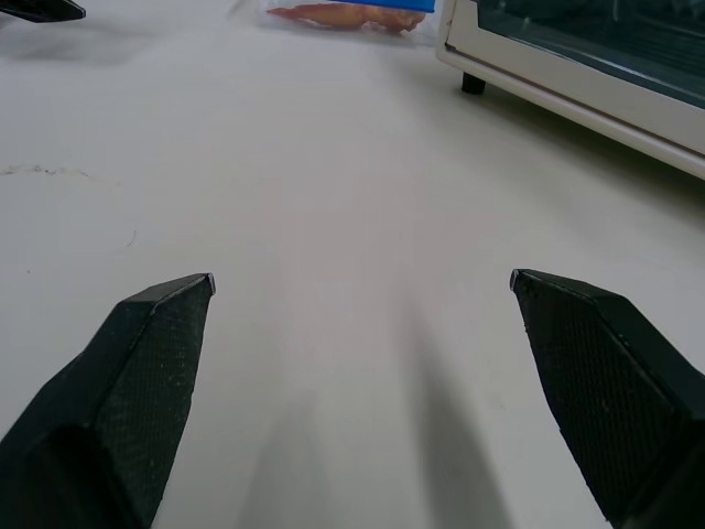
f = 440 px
Prompt: Is the distance from the camera to pixel [542, 319] greater than the distance to pixel [69, 171]?
Response: No

Prompt: Please tell me the depth of pixel [579, 217] as seen from the camera. Measure in cm.
Response: 20.7 cm

Prompt: Depth-wise, which is further back, pixel [618, 389] or pixel [192, 280]?
Response: Pixel [192, 280]

Prompt: What is the distance between the camera and pixel [432, 478]? Measure in cm.
Response: 11.0 cm

